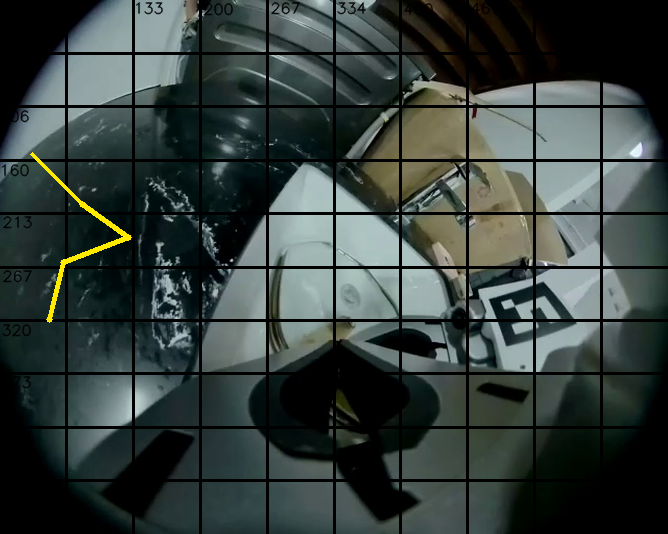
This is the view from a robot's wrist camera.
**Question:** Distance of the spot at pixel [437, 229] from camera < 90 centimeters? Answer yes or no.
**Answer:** yes

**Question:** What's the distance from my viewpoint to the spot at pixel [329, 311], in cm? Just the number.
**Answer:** 28.1

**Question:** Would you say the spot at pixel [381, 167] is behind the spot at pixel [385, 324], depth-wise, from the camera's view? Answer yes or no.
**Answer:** yes

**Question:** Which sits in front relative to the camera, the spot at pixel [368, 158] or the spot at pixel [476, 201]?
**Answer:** spot at pixel [476, 201]

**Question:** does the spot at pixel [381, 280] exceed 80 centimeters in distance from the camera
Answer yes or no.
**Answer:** no

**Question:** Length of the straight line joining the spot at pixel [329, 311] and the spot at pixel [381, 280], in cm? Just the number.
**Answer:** 18.5

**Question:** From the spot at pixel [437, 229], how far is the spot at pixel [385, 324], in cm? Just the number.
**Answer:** 36.8

